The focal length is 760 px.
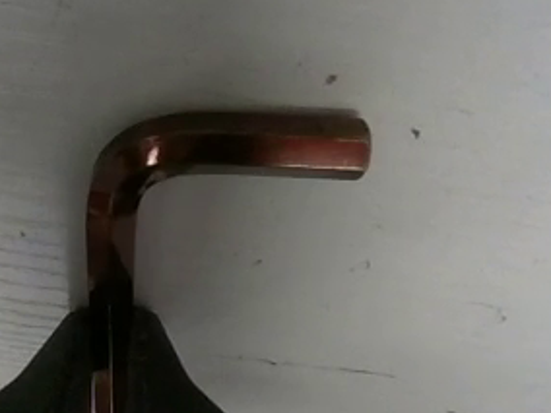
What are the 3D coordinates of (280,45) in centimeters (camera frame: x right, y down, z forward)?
(0.0, -2.1, 10.3)

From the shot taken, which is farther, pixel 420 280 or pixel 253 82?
pixel 420 280

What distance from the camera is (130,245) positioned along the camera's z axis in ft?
0.41

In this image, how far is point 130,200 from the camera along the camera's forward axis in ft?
0.38

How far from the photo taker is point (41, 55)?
0.10 meters

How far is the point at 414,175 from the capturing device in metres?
0.12

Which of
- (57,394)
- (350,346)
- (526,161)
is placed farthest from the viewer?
(350,346)

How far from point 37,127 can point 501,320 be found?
0.10 meters

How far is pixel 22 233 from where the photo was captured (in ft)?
0.40

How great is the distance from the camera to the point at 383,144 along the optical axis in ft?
0.39

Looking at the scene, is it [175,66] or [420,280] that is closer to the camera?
[175,66]

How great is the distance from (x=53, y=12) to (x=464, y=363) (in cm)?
11.0

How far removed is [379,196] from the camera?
12.5cm

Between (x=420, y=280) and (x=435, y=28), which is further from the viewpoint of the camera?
(x=420, y=280)

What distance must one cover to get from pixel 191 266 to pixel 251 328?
0.071ft

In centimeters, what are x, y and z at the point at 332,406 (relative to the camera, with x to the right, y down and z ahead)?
(1.2, 4.4, 17.1)

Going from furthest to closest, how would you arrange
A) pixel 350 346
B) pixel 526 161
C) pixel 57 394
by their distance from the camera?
pixel 350 346 > pixel 526 161 > pixel 57 394

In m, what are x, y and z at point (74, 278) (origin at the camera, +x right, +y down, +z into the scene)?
(-0.036, 0.013, 0.133)

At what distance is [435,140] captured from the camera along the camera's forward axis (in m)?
0.12

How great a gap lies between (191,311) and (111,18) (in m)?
0.06

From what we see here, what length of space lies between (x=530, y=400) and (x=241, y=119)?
0.10 meters

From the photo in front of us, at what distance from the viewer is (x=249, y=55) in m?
0.10

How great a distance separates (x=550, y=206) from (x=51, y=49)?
82 millimetres
